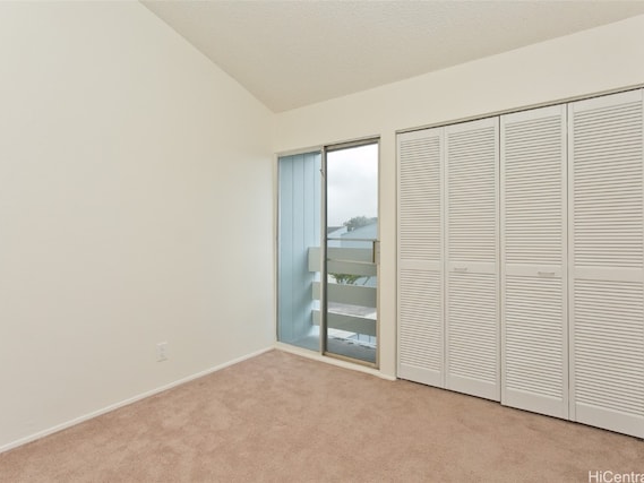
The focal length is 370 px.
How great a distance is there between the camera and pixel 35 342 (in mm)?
2133

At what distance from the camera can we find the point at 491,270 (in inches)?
101

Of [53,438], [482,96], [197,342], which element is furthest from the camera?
[197,342]

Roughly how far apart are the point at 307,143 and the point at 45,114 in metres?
2.05

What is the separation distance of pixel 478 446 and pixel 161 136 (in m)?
2.94

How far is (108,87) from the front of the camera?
246 centimetres

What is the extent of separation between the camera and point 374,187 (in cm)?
317

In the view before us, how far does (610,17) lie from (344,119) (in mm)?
1867

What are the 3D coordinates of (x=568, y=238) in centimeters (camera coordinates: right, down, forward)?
(153, -2, 229)

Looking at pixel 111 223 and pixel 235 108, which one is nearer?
pixel 111 223

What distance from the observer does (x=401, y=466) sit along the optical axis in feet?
6.08

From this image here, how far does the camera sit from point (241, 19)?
261cm

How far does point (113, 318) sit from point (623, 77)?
3505 mm

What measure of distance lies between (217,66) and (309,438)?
3.01 meters

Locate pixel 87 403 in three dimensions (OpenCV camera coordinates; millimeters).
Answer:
(-1517, 1048, 2355)

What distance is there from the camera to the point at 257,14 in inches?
99.8

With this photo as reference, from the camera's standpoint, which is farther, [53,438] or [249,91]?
[249,91]

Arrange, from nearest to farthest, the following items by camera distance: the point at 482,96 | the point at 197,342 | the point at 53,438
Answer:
the point at 53,438, the point at 482,96, the point at 197,342

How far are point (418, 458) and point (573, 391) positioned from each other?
112 cm

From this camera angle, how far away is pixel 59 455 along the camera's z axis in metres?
1.97

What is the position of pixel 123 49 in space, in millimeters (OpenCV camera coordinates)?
(-1382, -1342, 2540)

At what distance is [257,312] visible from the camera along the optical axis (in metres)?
3.64

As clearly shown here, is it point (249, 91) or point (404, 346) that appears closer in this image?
point (404, 346)
